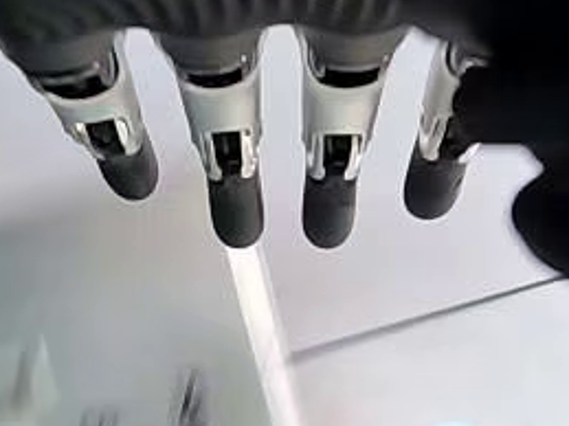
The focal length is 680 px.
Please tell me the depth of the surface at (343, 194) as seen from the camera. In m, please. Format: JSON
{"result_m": 0.175}
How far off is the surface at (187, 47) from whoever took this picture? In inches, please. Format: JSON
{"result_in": 4.6}
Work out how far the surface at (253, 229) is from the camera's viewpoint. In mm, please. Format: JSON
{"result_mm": 178}
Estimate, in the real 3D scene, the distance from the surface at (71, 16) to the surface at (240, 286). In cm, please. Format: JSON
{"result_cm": 17.6}
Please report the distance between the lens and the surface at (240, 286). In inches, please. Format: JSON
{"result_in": 10.3}
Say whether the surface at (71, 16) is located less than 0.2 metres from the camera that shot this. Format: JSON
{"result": true}
